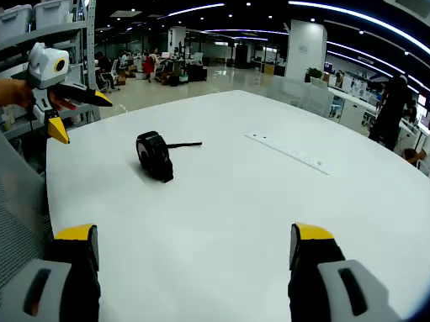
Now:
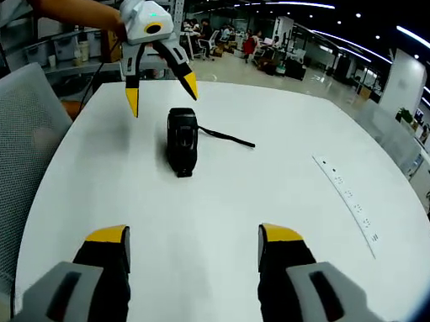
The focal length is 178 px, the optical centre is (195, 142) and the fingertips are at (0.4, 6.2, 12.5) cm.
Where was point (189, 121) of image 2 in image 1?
[159, 139]
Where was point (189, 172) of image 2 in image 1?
[171, 176]
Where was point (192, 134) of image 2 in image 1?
[164, 147]
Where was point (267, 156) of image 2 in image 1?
[215, 148]
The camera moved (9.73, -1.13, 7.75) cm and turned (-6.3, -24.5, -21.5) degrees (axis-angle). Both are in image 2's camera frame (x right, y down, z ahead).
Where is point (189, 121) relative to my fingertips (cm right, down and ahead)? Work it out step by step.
Same point in image 1: (159, 139)
Lens distortion: small
Corrected for the turn = (159, 139) rotated by (6.3, 24.5, 21.5) degrees = (242, 121)
Shift in x = 242 - 189 = 53 px
Pixels from centre = 242 - 195 = 47 px
Depth = (focal length * move right - pixels from centre * move ahead) / shift = (178 * 9.73 - 47 * 7.75) / 53 = (1731.94 - 364.25) / 53 = 1367.69 / 53 = 25.8 cm
Right of the camera = (x - centre x) * depth / focal length = (189 - 195) * 25.8 / 178 = -0.9 cm
Down from the camera = (y - centre y) * depth / focal length = (121 - 142) * 25.8 / 178 = -3.0 cm
From the fingertips = (right, down, depth) - fingertips = (-0.9, -3.0, 25.8) - (0.4, 6.2, 12.5) = (-1.3, -9.2, 13.3) cm
Between the fingers? no
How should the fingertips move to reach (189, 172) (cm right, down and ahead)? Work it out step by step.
Same point in image 1: (171, 176)
Lens distortion: small
Corrected for the turn = (171, 176) rotated by (6.3, 24.5, 21.5) degrees = (239, 160)
Shift in x = 239 - 189 = 50 px
Pixels from centre = 239 - 195 = 44 px
Depth = (focal length * move right - pixels from centre * move ahead) / shift = (178 * 9.73 - 44 * 7.75) / 50 = (1731.94 - 341) / 50 = 1390.94 / 50 = 27.8 cm
Right of the camera = (x - centre x) * depth / focal length = (189 - 195) * 27.8 / 178 = -0.9 cm
Down from the camera = (y - centre y) * depth / focal length = (172 - 142) * 27.8 / 178 = 4.7 cm
From the fingertips = (right, down, depth) - fingertips = (-0.9, 4.7, 27.8) - (0.4, 6.2, 12.5) = (-1.3, -1.5, 15.3) cm
Between the fingers? no
